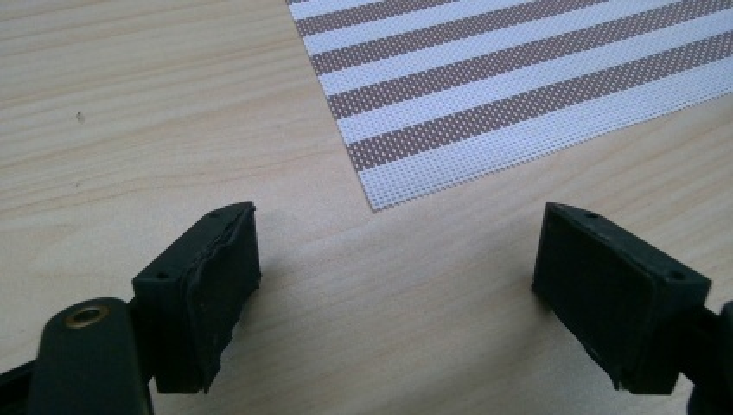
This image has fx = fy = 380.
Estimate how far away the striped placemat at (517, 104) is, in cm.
13.5
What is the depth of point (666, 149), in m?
0.124
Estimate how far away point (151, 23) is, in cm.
15.5
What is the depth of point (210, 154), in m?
0.123
